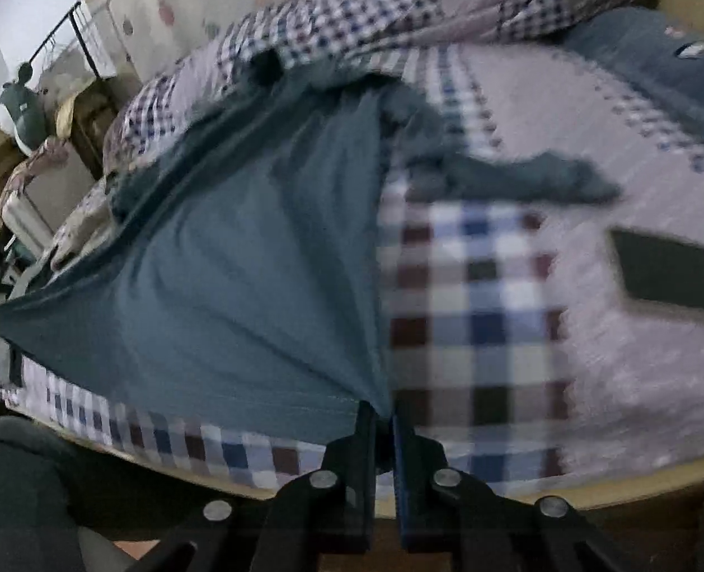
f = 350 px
Q: How much larger is the depth of point (148, 273) than that of point (327, 236)?
A: 2.1 in B: 8.9 in C: 1.0 in D: 4.3 in
A: A: 2.1 in
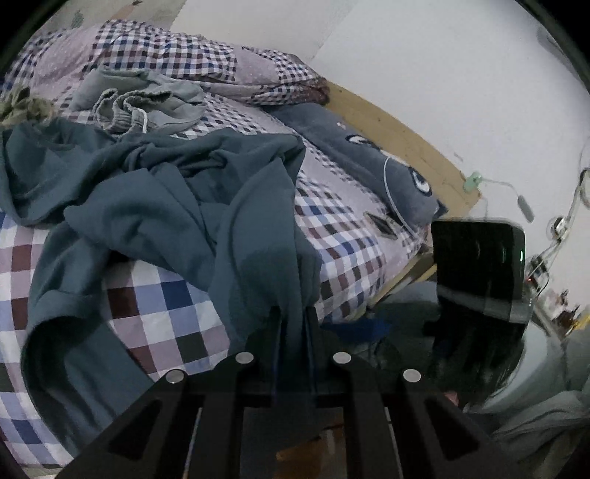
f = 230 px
Q: How much larger is the depth of point (237, 121) than that of point (364, 394)?
A: 5.3 in B: 22.4 in C: 10.9 in
A: B: 22.4 in
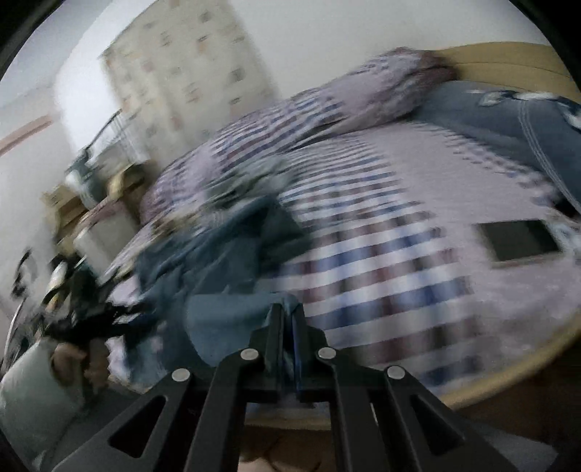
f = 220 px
Q: How much larger is the depth of point (296, 123) than that of point (408, 188)?
A: 18.4 in B: 65.3 in C: 34.6 in D: 123.1 in
A: A: 18.4 in
